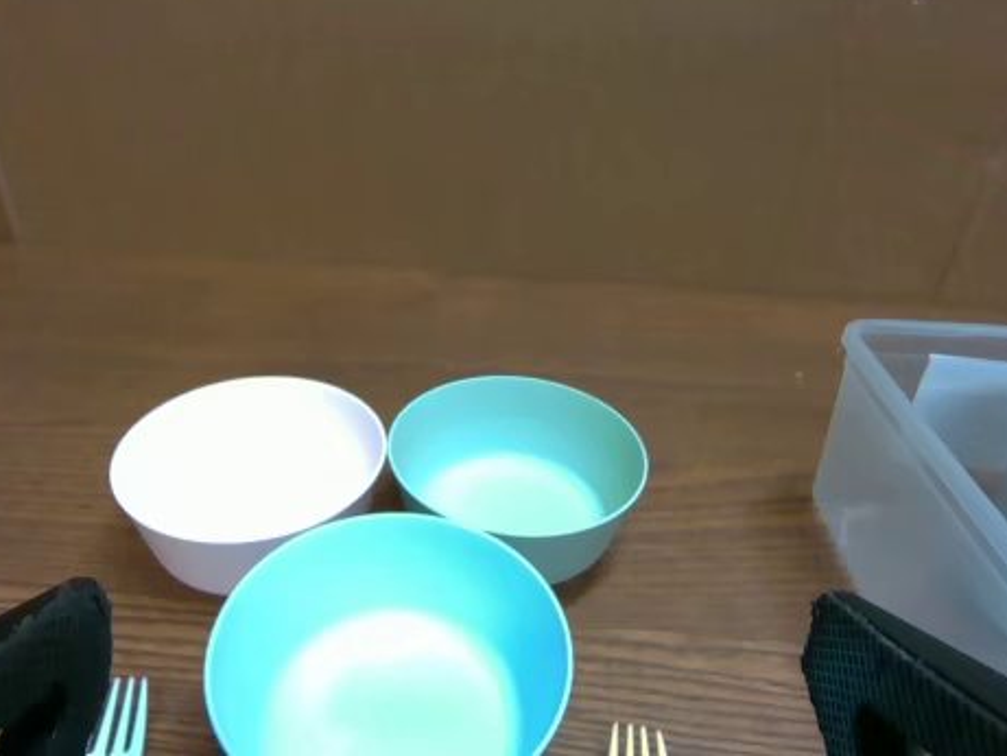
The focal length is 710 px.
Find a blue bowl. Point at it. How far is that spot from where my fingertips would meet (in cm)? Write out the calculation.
Where the fingertips would meet: pixel (458, 616), depth ≈ 9.5 cm
Blue bowl: pixel (387, 654), depth ≈ 27.7 cm
Forward = object depth − fingertip depth = 27.7 − 9.5 = 18.2 cm
Right of the fingertips ≈ -3.0 cm
Down from the fingertips ≈ 7.9 cm
Distance = √(forward² + right² + down²) = √(18.2² + (-3.0)² + 7.9²) = 20.1 cm
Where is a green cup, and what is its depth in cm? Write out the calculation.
Position in the image: (518, 457)
Opposite edges: (411, 404), (621, 516)
Size in the image = √((621 − 411)² + (516 − 404)²) = 238 px
Real size ≈ 11.7 cm
Depth = focal length × real size / size in the image = 710 × 11.7 / 238 = 34.9 cm
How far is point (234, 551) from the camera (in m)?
0.27
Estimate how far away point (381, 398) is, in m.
0.45
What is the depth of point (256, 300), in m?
0.56
